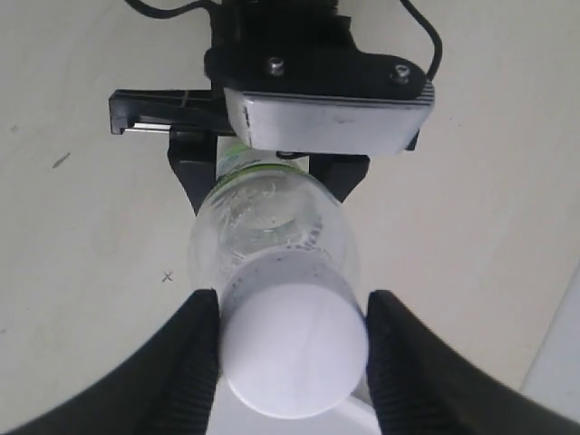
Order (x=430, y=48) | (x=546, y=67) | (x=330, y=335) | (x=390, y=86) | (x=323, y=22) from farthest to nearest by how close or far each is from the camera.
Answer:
(x=546, y=67)
(x=430, y=48)
(x=323, y=22)
(x=390, y=86)
(x=330, y=335)

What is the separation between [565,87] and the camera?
0.450 meters

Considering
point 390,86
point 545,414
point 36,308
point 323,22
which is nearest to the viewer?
point 545,414

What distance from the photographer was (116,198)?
0.305 metres

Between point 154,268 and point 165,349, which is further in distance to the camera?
point 154,268

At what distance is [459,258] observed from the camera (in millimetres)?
421

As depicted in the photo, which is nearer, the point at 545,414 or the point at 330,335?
the point at 545,414

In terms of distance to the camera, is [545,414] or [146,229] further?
[146,229]

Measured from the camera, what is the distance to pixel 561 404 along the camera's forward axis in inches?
16.79

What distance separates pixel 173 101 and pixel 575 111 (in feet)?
1.380

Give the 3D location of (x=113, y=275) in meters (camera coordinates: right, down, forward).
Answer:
(-0.120, 0.051, 0.308)

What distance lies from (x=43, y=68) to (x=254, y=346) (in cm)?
27.0

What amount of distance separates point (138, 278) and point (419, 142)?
0.256m

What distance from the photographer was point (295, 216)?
6.29 inches

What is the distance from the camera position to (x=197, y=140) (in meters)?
0.233

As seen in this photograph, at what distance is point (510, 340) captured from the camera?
45.5 cm

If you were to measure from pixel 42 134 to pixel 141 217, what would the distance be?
3.16 inches

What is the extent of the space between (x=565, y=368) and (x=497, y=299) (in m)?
0.093

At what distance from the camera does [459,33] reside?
0.398 meters

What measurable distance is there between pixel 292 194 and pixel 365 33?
0.245 meters

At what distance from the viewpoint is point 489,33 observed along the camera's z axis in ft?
1.343

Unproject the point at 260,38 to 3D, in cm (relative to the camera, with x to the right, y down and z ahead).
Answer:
(-1.1, -6.4, 17.6)

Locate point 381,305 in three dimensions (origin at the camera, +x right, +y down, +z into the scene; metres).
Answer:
(0.022, 0.024, 0.104)
